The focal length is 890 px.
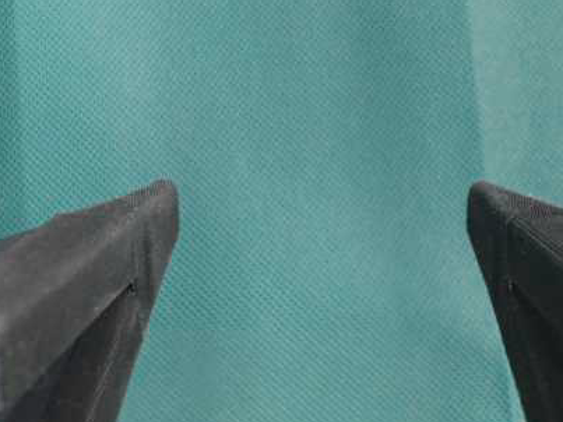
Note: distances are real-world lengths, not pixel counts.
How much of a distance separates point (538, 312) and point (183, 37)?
0.133 m

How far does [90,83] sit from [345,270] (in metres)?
0.083

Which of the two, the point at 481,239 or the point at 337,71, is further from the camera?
the point at 337,71

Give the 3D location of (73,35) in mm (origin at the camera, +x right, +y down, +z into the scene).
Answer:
(-55, -47, 235)

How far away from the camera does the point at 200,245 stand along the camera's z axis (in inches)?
9.13

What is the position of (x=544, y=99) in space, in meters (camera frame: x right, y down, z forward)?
(0.070, -0.029, 0.234)

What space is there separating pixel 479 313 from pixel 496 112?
0.174 ft

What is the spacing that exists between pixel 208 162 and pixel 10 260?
0.120 metres

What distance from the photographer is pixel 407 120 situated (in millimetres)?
234

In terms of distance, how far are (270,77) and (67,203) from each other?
2.46 inches

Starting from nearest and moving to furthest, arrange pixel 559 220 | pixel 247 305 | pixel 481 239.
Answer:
pixel 559 220 → pixel 481 239 → pixel 247 305

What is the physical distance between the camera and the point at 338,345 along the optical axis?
23.0 cm

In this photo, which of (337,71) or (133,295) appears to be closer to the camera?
(133,295)

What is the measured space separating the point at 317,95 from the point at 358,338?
64 millimetres

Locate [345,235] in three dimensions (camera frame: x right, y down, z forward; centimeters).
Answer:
(1.7, 0.6, 23.2)

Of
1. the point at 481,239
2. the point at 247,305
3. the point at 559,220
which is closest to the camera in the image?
the point at 559,220

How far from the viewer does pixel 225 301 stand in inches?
9.09

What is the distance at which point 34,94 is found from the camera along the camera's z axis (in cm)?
23.4

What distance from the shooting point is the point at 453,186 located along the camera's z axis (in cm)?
23.3

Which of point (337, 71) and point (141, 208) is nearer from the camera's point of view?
point (141, 208)

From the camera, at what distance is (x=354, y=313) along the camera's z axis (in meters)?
0.231

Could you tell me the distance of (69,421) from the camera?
0.424ft

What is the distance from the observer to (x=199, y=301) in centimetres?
23.1
